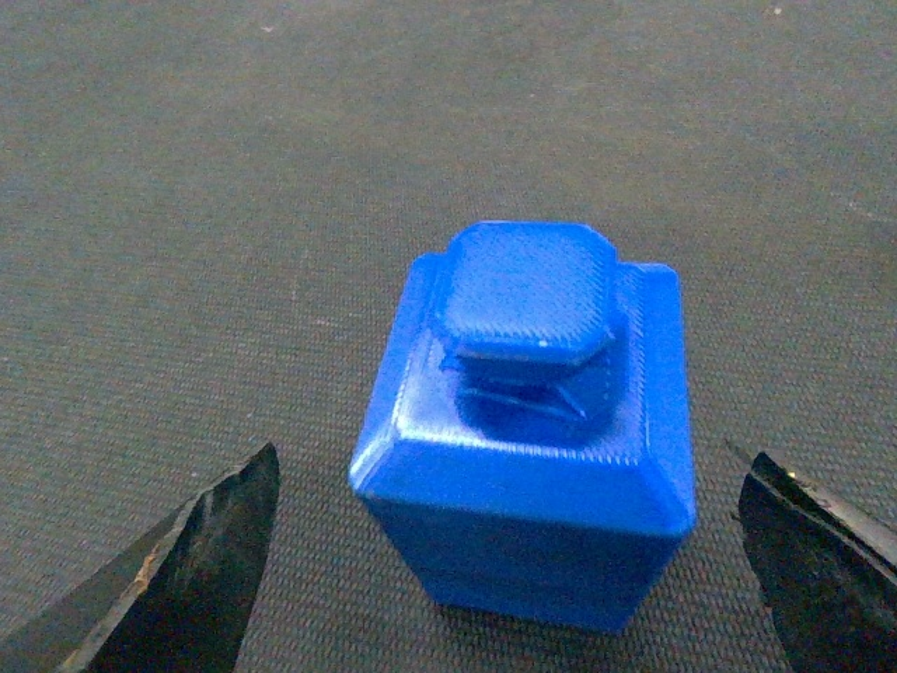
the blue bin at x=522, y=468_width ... 4.4 cm.
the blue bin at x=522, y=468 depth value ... 7.4 cm.
